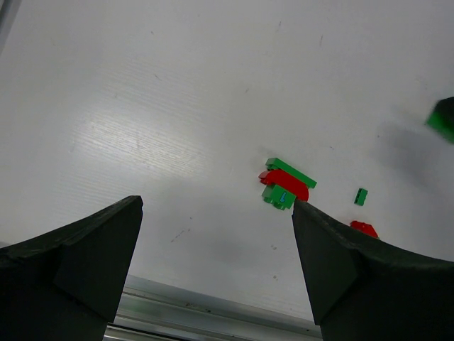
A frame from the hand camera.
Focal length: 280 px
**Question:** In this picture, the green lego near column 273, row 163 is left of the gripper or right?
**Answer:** Right

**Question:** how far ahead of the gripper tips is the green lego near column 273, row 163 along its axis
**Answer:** 148 millimetres

